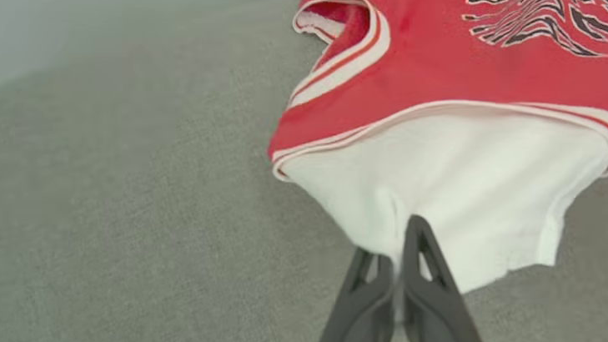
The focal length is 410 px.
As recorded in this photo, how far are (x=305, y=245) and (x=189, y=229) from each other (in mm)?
82

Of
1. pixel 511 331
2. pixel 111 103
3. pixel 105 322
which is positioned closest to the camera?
pixel 511 331

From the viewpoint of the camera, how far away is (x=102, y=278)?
0.302m

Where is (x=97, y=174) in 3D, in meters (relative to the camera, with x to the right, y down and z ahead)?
(-0.142, 0.003, 0.320)

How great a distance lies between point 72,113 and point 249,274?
16.9 cm

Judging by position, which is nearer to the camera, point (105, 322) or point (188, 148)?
point (105, 322)

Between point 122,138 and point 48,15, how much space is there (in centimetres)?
31.9

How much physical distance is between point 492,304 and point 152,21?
53.6 cm

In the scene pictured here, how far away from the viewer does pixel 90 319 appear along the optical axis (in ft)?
0.960

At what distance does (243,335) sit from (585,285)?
8.55 inches

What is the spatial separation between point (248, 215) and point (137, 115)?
0.380 feet

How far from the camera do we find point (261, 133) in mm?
323

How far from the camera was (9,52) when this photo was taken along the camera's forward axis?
23.19 inches

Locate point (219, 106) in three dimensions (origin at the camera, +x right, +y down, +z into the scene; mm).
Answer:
(-63, -50, 336)

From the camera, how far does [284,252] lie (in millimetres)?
280

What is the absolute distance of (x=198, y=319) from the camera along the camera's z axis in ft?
0.903

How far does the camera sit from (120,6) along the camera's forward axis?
55.1 centimetres

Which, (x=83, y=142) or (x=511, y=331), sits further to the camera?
(x=83, y=142)

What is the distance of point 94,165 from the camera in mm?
319

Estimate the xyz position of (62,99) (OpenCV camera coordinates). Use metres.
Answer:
(-0.166, -0.050, 0.320)

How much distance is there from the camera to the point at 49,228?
11.79 inches

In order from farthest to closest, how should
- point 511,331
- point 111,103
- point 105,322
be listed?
point 111,103
point 105,322
point 511,331
